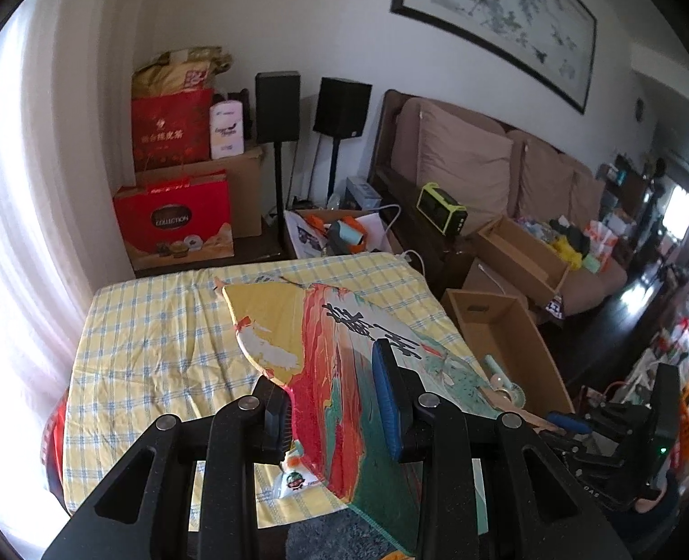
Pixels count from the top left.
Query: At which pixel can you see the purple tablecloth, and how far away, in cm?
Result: There isn't a purple tablecloth in this view.
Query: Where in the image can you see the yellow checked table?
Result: [157, 347]
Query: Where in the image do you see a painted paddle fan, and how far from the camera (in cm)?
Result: [339, 347], 12.4 cm
